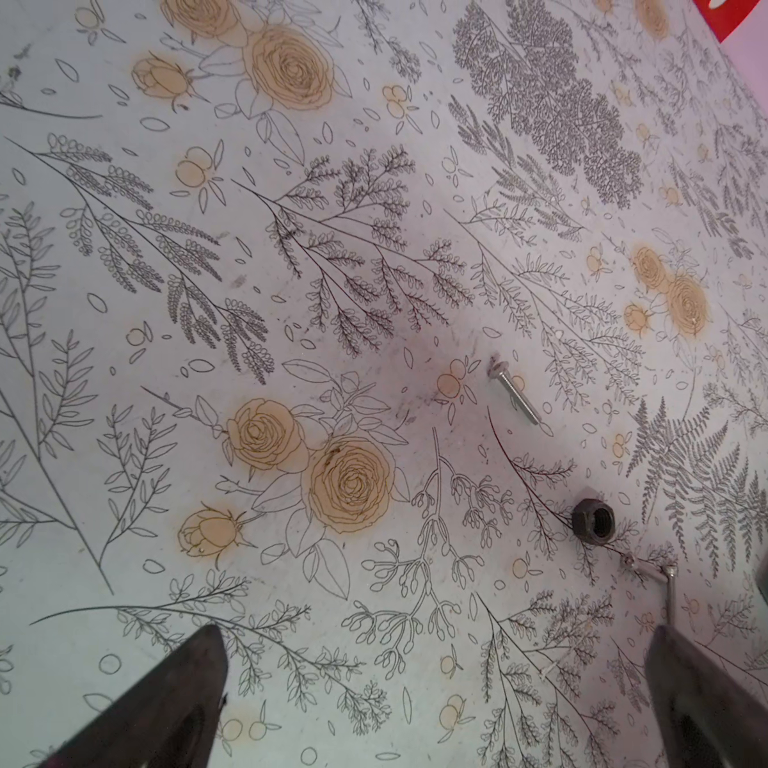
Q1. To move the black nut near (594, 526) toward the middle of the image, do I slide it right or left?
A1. left

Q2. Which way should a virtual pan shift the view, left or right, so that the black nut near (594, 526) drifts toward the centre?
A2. right

